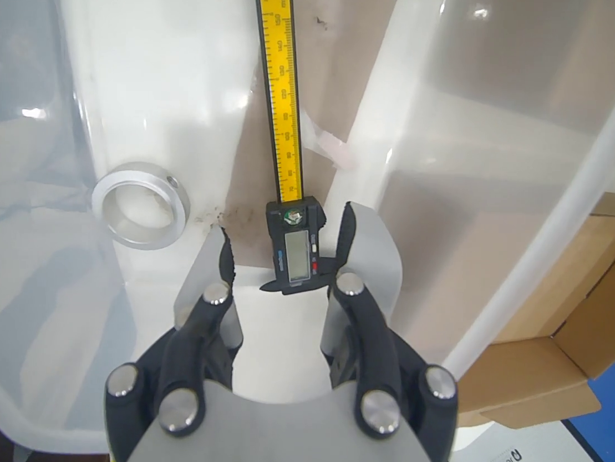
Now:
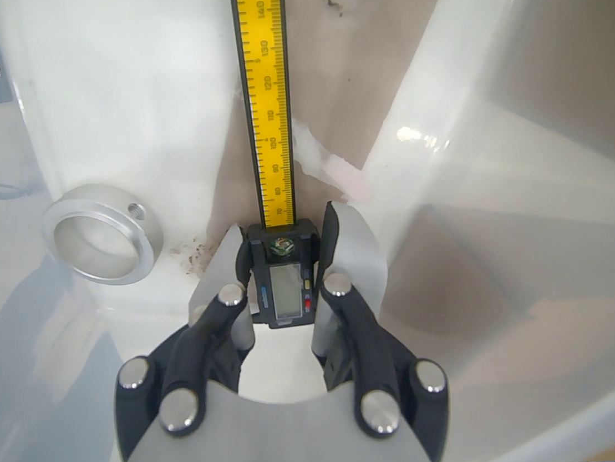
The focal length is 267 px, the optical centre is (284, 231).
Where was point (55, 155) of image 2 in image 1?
[106, 137]
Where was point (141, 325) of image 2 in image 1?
[162, 297]
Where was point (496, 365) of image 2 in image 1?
[455, 264]
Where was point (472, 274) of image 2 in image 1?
[432, 208]
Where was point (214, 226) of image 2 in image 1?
[232, 195]
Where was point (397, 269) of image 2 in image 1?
hidden
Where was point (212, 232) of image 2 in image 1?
[231, 201]
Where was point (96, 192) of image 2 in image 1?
[139, 167]
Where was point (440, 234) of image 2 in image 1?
[408, 188]
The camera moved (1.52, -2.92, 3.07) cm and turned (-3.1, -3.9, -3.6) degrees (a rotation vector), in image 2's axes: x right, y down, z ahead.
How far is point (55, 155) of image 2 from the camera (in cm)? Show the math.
In image 1: (106, 137)
Lens distortion: too large to triangulate
Depth by eye ≈ 10.3 cm
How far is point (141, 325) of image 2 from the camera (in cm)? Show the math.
In image 1: (162, 297)
Lens distortion: small
Corrected for the turn = (162, 297) rotated by (3.1, 3.9, 3.6) degrees = (181, 273)
Disparity in y = 273 - 325 = -52 px
Pixels from centre = 273 - 231 = 42 px
Depth = (focal length * move down - pixels from centre * move ahead) / disparity = (267 * (-2.92) - 42 * 3.07) / (-52) = (-779.64 - 128.94) / (-52) = -908.58 / (-52) = 17.5 cm
